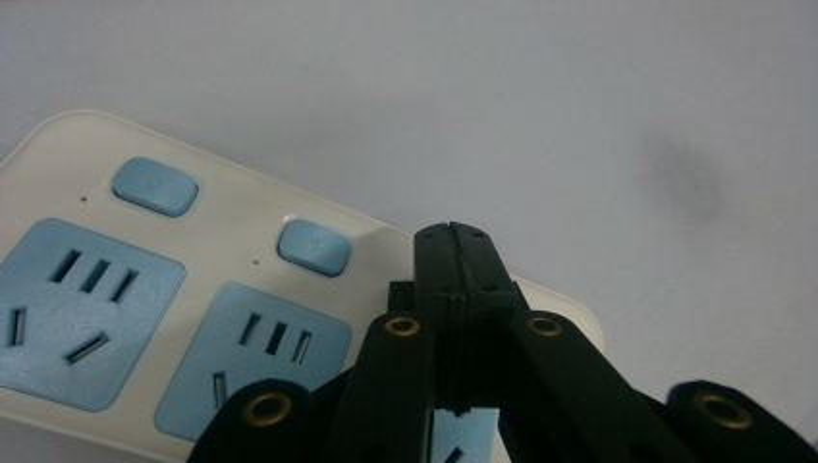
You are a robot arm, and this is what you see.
Toward the blue button at (313,245), how far does the strip at (242,280) need to go in each camera direction: left/right, up/down, forward/back? Answer in inches.
Right 0.6 inches, up 0.3 inches and forward 0.3 inches.
Is the gripper opening of 1 inch wide enough to fit around the blue button? (yes/no)
Yes.
